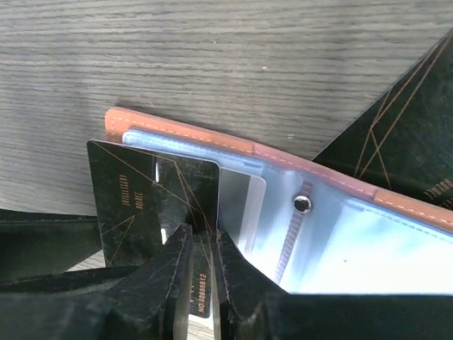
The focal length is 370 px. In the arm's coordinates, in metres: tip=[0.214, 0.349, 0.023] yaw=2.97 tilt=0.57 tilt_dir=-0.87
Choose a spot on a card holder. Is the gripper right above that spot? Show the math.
Card holder: at (400, 250)
Where the gripper would land: (201, 236)
Gap right in the image ≈ 0.070 m
Gap up in the image ≈ 0.017 m, ignoring height (the point only appears below the landing spot because of the viewpoint)
Image right, in the arm's axes = (cos(yaw), sin(yaw)) = (cos(2.97), sin(2.97)) = (-0.985, 0.171)
Image up, in the arm's axes = (-sin(yaw), cos(yaw)) = (-0.171, -0.985)
Move = gap right · image right + gap up · image up = 0.070 · (-0.985, 0.171) + 0.017 · (-0.171, -0.985) = (-0.072, -0.005) m
Target = tip + move = (0.214, 0.349) + (-0.072, -0.005) = (0.142, 0.344) m
Distance to move = √((-0.072)² + (-0.005)²) = 0.072 m
Lined up (within 0.02 m)? 0.072 ≥ 0.02, so no
